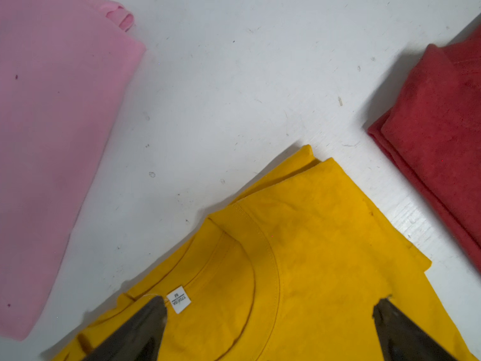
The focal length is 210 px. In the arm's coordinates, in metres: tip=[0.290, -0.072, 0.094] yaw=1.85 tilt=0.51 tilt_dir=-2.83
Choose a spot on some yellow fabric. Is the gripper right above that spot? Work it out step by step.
Yellow fabric: pixel (317, 247)
Going straight down, the gripper lands at: (274, 259)
Gap right in the picture ≈ 0.034 m
Gap up in the picture ≈ 0.009 m
Picture right, in the arm's axes = (cos(yaw), sin(yaw)) = (cos(1.85), sin(1.85)) = (-0.276, 0.961)
Picture up, in the arm's axes = (-sin(yaw), cos(yaw)) = (-0.961, -0.276)
Move = gap right · picture right + gap up · picture up = 0.034 · (-0.276, 0.961) + 0.009 · (-0.961, -0.276) = (-0.018, 0.030) m
Goal = tip + move = (0.290, -0.072) + (-0.018, 0.030) = (0.272, -0.042) m
Length of the move = √((-0.018)² + 0.030²) = 0.035 m
Lined up (within 0.02 m)? 0.035 ≥ 0.02, so no
